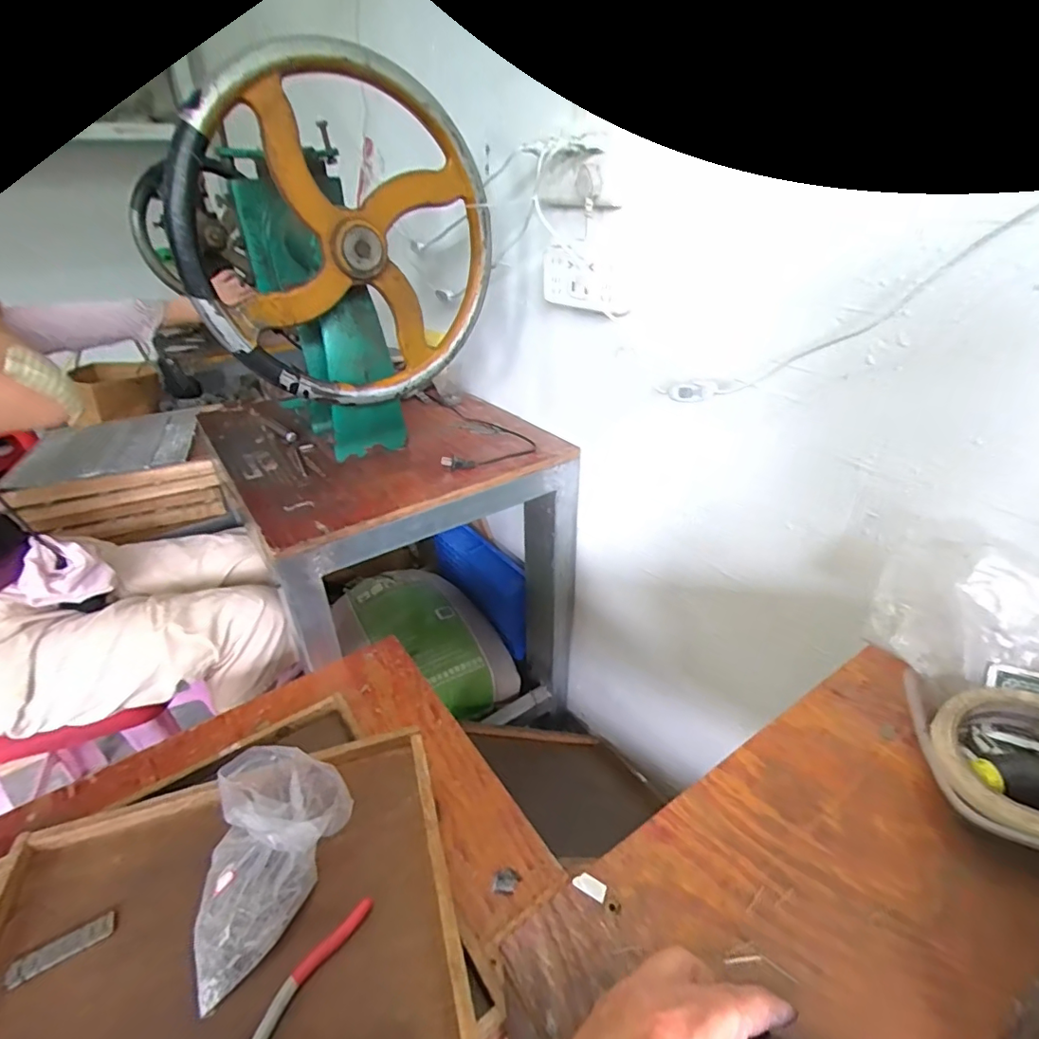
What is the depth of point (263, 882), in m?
0.42
